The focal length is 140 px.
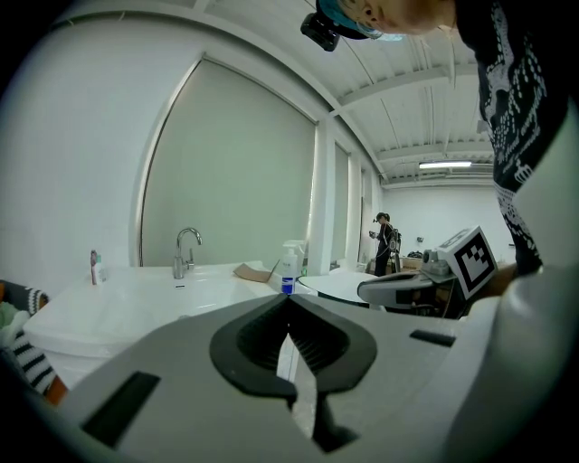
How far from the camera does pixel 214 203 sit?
86.4 cm

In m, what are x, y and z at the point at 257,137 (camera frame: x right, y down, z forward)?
(-0.267, -0.835, 1.067)

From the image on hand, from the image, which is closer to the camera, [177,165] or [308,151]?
[177,165]

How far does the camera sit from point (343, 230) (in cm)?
233.2

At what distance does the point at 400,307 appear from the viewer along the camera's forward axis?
0.12 meters

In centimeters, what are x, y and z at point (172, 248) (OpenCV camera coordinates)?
(-70.5, 11.7, 68.1)

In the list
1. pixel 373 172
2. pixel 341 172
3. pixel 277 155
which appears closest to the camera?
pixel 277 155

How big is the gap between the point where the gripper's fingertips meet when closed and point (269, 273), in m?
0.69

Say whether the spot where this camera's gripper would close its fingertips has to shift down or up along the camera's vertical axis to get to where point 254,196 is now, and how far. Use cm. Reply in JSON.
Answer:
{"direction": "up", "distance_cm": 32.5}

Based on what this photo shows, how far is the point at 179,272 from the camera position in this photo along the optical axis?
541 millimetres

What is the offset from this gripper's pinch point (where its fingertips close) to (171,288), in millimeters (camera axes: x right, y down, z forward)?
(-533, 214, 365)

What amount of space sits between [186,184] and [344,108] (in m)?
2.11

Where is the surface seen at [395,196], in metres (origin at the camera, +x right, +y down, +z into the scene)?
(3.265, -0.983, 3.363)

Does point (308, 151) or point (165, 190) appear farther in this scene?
point (308, 151)

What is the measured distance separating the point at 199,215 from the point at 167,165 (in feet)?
1.28

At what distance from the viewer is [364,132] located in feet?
6.75

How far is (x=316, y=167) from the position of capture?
165.1 cm

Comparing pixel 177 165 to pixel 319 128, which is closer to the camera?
pixel 177 165

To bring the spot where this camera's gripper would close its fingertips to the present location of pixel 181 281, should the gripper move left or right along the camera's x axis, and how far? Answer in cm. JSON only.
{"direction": "left", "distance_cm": 51.8}

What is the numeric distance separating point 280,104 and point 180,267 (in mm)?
1823

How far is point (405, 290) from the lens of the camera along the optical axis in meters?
0.12

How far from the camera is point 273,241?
49.20 inches

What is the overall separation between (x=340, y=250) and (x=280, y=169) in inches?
68.78

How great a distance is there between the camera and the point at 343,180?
228.7 centimetres

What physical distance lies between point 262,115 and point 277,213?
1002 mm

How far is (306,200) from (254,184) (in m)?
0.69

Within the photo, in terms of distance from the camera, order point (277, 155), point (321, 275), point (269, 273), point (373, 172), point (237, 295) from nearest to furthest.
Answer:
point (237, 295)
point (269, 273)
point (277, 155)
point (321, 275)
point (373, 172)
